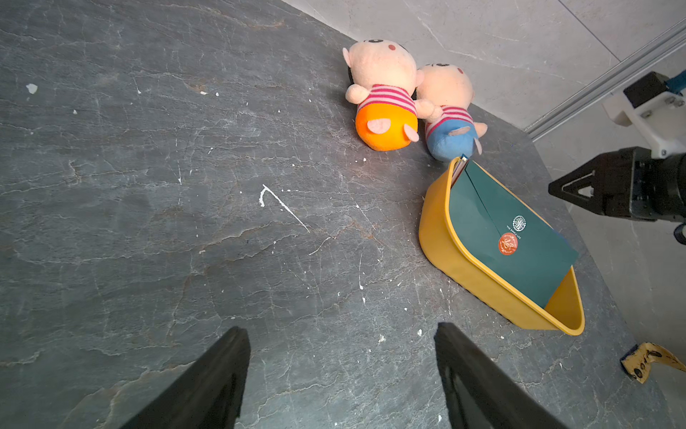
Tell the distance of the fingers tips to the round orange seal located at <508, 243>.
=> Measured at the fingertips, my distance to the round orange seal located at <508, 243> is 32.2 cm.
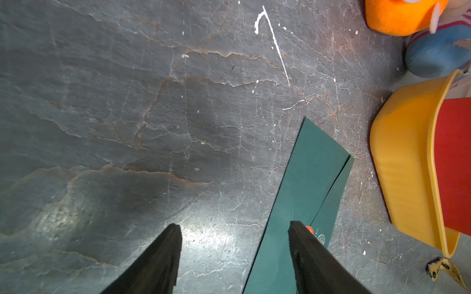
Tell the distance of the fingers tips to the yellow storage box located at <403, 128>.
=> Measured at the fingertips, my distance to the yellow storage box located at <403, 128> is 23.5 cm.
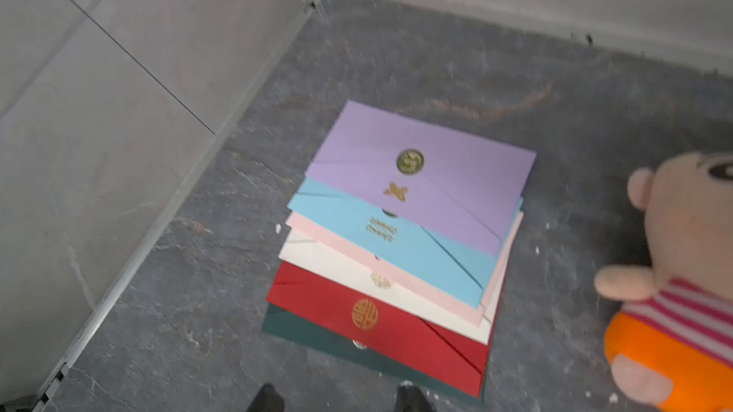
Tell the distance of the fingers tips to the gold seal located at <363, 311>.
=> Measured at the fingertips, my distance to the gold seal located at <363, 311> is 24.1 cm.
